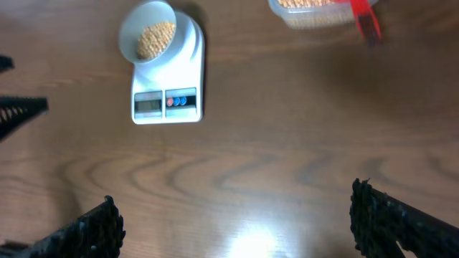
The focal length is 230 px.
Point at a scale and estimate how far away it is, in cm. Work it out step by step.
Pixel: (166, 97)
Edge pixels: (134, 63), (203, 60)
Size in pixels = √((203 − 134)² + (63 − 60)²) = 69 px
True size ≈ 12.0 cm
Depth = focal length × true size ÷ size in pixels = 230 × 12.0 ÷ 69 = 40.0 cm
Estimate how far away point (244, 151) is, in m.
0.396
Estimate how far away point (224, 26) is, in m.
0.449
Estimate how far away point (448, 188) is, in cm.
29.9
